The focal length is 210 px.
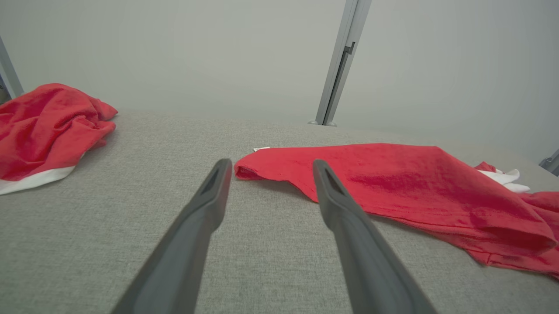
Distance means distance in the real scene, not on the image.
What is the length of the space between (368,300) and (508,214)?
260 mm

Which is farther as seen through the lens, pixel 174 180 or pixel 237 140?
pixel 237 140

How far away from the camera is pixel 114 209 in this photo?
0.207m

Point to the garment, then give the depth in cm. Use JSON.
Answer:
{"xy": [392, 182], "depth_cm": 24.6}

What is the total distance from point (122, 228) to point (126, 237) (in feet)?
0.039

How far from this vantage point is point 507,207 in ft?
0.669

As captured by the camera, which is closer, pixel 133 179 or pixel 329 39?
pixel 133 179

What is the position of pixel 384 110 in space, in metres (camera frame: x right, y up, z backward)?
(0.377, 0.143, -0.755)

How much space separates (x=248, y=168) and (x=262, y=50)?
493mm

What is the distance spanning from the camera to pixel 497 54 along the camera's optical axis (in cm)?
64.3

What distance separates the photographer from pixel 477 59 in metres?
0.655

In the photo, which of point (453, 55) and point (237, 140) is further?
point (453, 55)

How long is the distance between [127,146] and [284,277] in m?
0.271

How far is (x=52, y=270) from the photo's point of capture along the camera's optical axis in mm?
156

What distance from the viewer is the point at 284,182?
0.880 feet

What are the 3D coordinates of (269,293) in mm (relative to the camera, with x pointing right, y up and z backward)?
(-7, -112, -166)

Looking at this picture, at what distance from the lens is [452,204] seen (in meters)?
0.228

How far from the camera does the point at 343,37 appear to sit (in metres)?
0.618
